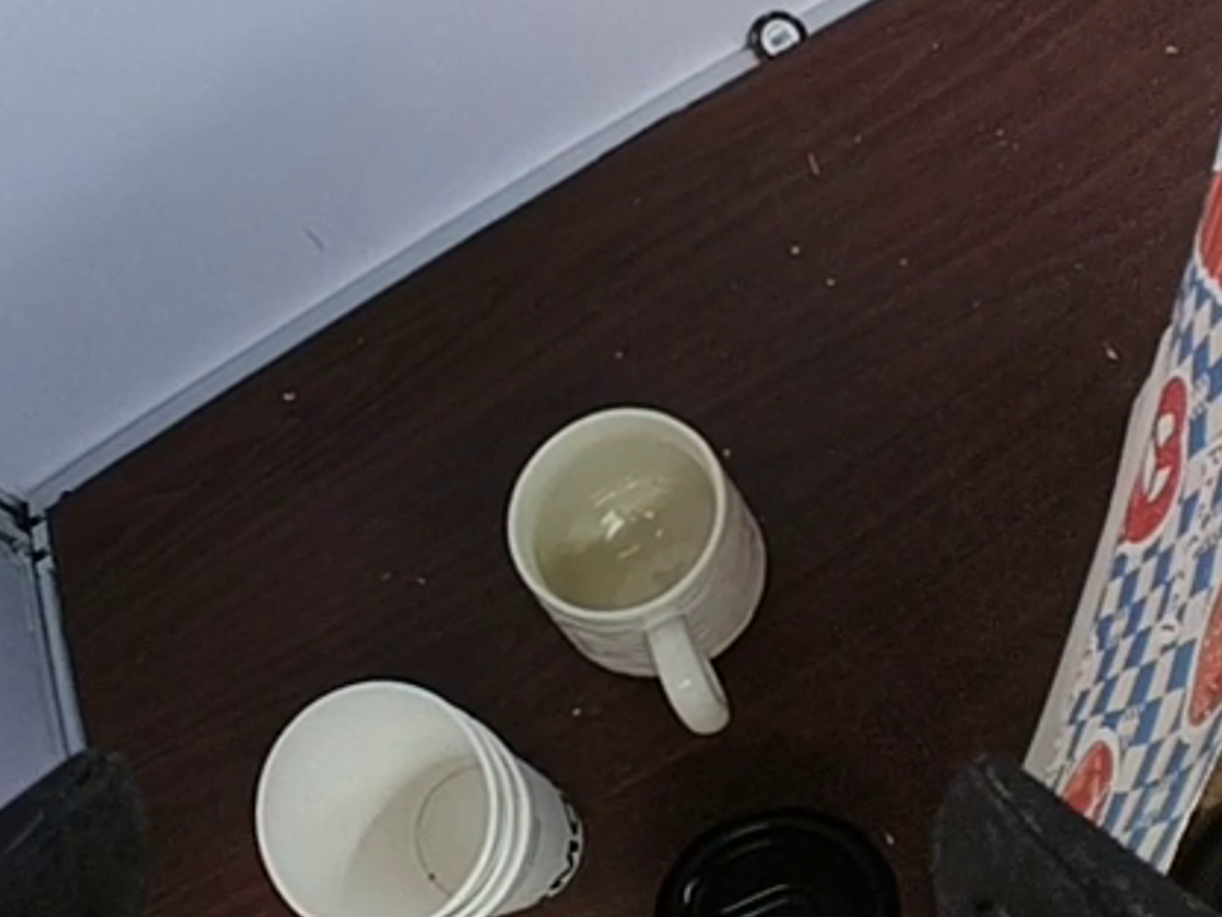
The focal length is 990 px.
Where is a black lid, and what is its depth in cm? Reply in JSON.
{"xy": [776, 900], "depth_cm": 31.8}
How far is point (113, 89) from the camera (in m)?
0.482
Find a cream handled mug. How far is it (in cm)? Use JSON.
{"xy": [633, 536], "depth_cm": 45.5}
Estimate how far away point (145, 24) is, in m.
0.466
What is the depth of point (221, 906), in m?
0.424
